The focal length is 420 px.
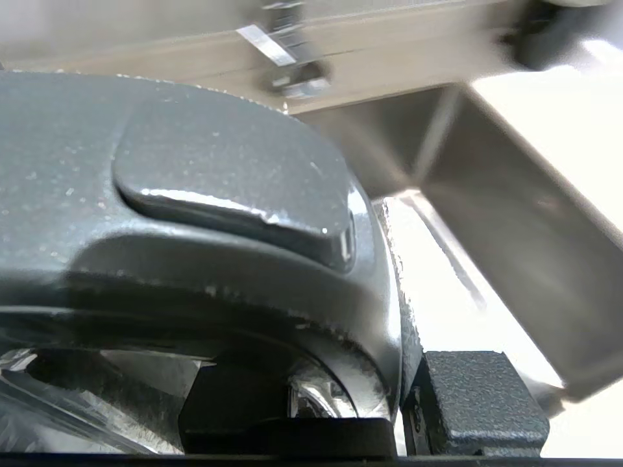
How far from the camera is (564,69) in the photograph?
615 mm

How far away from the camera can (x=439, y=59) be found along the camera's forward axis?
1.990 feet

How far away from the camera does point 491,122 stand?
21.97 inches

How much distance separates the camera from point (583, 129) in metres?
0.566

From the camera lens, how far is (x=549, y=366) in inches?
22.00

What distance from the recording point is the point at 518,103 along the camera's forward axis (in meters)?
0.576

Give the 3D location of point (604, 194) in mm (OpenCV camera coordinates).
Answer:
(334, -45, 489)

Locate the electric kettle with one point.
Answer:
(157, 195)

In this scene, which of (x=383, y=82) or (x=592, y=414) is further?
(x=383, y=82)

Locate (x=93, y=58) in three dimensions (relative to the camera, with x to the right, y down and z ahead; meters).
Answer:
(-0.242, -0.194, 0.463)

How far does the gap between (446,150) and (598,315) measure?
0.958ft

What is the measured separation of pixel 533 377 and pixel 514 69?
429 millimetres

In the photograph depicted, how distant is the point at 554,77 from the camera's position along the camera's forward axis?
624 millimetres

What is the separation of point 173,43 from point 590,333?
0.592 metres

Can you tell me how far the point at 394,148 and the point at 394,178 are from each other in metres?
0.071

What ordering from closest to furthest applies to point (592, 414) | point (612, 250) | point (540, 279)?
point (592, 414) → point (612, 250) → point (540, 279)

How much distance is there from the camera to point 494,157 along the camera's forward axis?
562 millimetres
